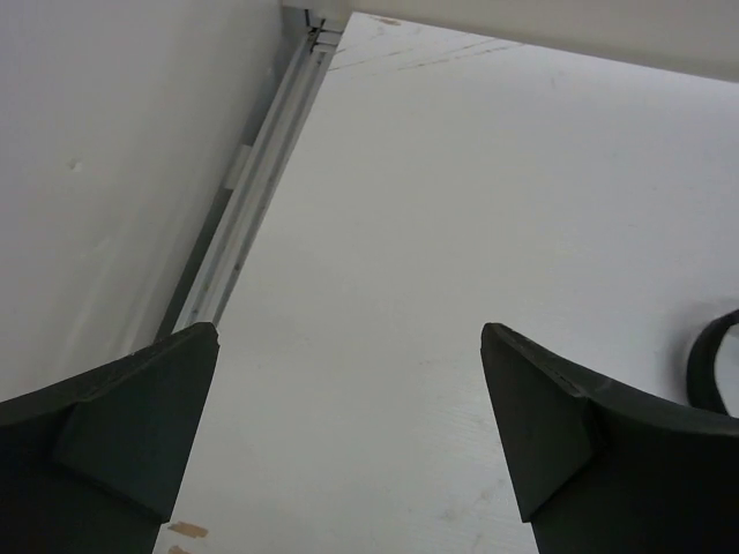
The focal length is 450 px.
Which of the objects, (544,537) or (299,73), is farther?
(299,73)

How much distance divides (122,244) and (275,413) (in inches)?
7.97

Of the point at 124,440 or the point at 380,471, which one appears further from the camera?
the point at 380,471

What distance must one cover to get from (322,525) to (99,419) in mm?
327

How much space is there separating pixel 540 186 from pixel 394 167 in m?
0.169

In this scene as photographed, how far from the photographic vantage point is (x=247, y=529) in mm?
361

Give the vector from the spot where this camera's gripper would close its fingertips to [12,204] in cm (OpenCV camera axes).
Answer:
(-21.9, -6.5, 12.9)

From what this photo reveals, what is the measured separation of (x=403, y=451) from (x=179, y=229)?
0.331 metres

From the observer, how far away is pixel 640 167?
0.530 m

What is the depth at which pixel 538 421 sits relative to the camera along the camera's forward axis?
10.5 centimetres

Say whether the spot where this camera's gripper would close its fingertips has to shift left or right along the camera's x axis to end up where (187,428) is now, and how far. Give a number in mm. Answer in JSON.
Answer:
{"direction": "left", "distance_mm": 47}

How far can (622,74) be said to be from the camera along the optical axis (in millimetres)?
599

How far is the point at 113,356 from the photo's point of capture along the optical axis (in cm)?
41.4

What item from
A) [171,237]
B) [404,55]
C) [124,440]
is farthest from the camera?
[404,55]

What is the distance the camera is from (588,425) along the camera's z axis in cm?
8.3

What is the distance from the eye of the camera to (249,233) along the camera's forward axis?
49.3 centimetres

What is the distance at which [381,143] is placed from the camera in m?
0.536

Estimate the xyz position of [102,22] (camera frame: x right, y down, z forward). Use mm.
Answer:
(-196, -190, 324)

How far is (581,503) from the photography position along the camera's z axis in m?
0.085

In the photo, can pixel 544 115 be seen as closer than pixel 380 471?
No

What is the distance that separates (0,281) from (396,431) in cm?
30.9

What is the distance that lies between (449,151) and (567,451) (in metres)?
0.484

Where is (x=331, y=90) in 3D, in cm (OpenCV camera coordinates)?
(-5.2, -24.5, 57.2)

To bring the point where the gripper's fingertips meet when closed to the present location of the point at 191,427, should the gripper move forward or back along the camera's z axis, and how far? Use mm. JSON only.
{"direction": "back", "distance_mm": 18}

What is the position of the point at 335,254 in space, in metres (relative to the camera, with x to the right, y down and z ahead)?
(-0.038, -0.030, 0.471)

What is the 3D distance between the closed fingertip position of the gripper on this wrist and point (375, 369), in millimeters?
277

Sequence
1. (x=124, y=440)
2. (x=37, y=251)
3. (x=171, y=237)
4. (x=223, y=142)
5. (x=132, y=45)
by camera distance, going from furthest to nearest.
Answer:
(x=223, y=142), (x=171, y=237), (x=132, y=45), (x=37, y=251), (x=124, y=440)
